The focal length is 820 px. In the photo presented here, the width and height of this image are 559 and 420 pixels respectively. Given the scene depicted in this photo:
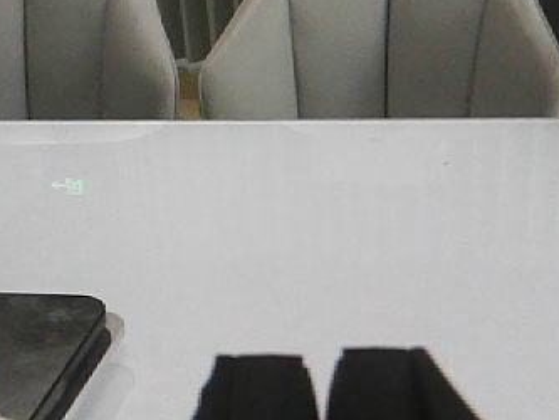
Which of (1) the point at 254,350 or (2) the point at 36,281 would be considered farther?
(2) the point at 36,281

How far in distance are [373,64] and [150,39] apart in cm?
31.3

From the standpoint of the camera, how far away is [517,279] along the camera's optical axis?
0.551 meters

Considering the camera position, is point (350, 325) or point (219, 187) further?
point (219, 187)

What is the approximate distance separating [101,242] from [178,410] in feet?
0.746

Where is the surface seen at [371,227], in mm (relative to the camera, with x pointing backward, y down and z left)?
(-635, 14, -71)

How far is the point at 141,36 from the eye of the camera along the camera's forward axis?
1124 mm

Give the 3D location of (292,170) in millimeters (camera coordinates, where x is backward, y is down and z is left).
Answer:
(-756, -36, -12)

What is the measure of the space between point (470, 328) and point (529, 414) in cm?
8.3

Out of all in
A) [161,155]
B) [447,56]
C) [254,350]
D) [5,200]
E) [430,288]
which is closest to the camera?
[254,350]

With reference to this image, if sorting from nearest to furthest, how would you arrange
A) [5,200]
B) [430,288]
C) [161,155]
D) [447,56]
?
[430,288] → [5,200] → [161,155] → [447,56]

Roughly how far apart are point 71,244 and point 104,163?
0.584ft

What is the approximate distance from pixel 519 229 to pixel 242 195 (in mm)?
232

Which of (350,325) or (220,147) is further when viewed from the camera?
(220,147)

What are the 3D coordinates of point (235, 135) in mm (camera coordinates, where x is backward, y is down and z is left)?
(-861, -78, 46)

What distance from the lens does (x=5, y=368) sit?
0.416m

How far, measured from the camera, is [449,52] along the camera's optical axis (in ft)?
3.649

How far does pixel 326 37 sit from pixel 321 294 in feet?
2.223

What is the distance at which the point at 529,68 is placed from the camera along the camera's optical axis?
1014 millimetres

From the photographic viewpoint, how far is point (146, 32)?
3.692 ft

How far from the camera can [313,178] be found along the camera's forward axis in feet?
2.416

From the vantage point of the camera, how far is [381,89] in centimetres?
117.1

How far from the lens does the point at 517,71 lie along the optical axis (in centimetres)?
102.9
